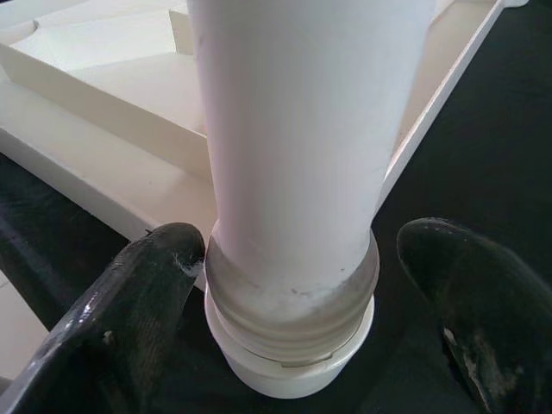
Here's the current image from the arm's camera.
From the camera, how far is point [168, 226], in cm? ~8.6cm
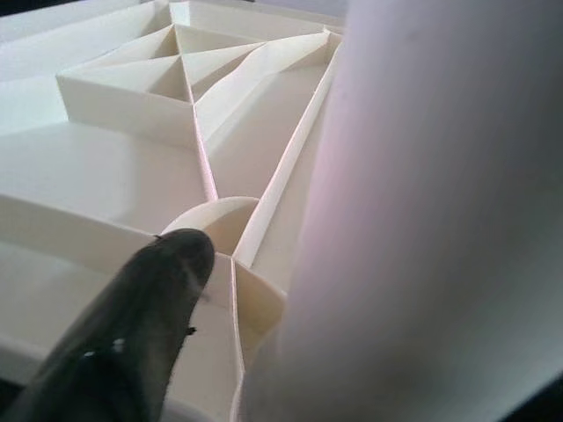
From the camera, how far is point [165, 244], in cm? ~8.1cm
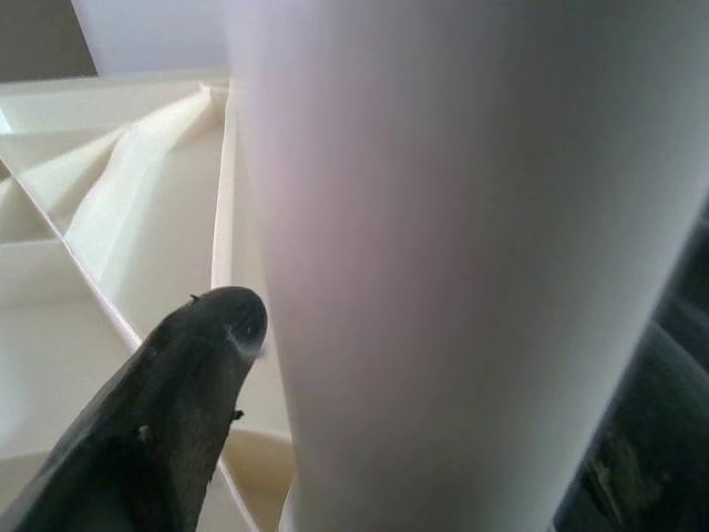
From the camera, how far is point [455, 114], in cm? ~6.6cm
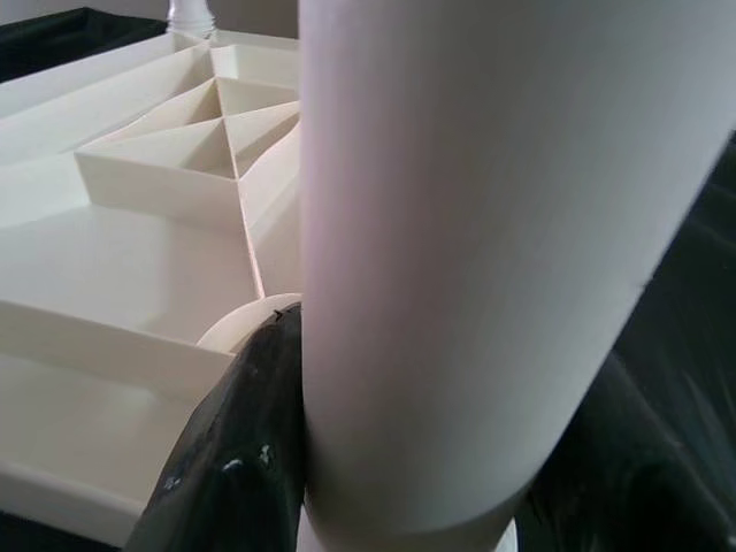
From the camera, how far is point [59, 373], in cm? ~16.9cm
